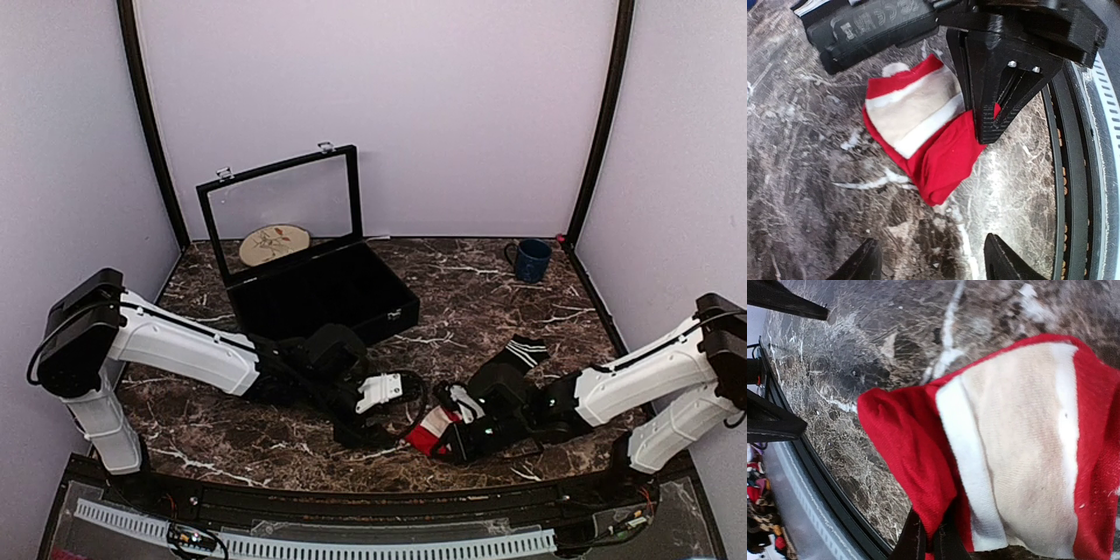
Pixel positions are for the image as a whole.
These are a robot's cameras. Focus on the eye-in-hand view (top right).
In your own frame, how far and which ways do you need to move to touch the red sock at (939, 157) in inches? Return JSON. Use signs: + is right and down and forward.
Answer: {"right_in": 0.2, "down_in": -1.1, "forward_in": 1.7}
